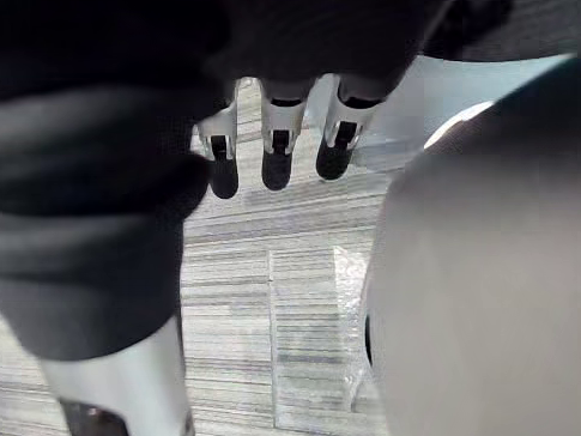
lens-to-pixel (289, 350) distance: 618mm
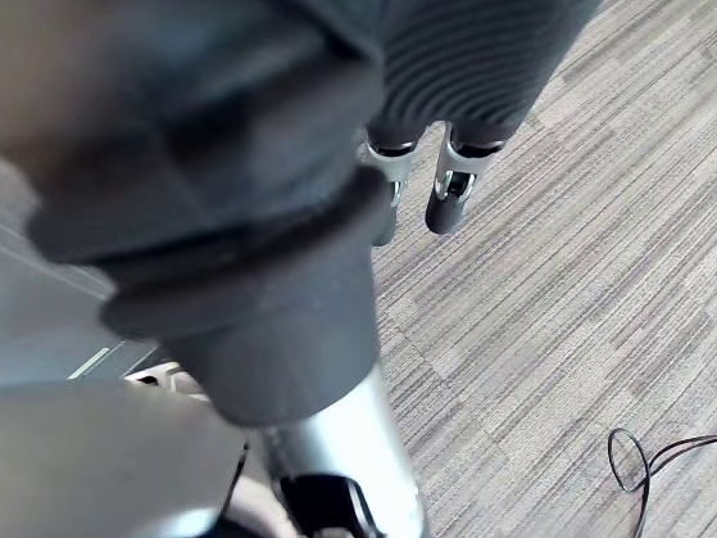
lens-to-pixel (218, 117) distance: 43mm
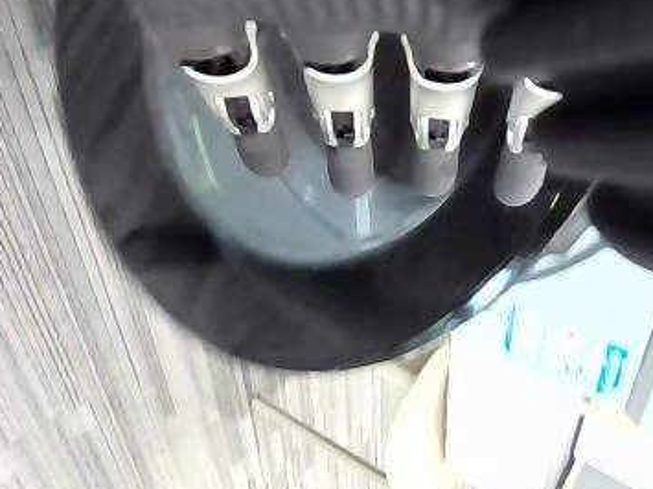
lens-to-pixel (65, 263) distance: 752mm
